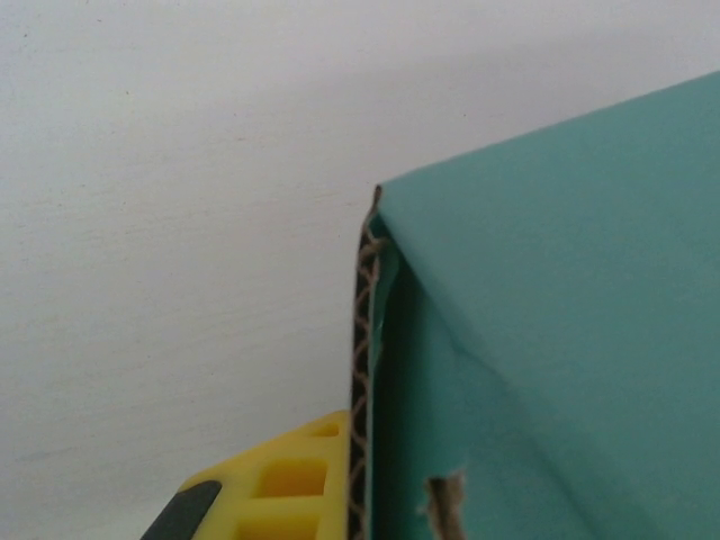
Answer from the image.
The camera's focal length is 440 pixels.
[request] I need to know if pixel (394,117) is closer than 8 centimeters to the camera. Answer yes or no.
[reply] no
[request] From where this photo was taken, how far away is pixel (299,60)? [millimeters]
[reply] It's 188 millimeters away.
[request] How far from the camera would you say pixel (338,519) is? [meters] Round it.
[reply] Its depth is about 0.05 meters.
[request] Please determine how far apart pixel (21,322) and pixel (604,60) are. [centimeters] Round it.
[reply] About 27 centimeters apart.
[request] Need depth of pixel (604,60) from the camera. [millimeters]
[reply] About 217 millimeters.
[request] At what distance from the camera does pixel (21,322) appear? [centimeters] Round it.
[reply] It's roughly 15 centimeters from the lens.
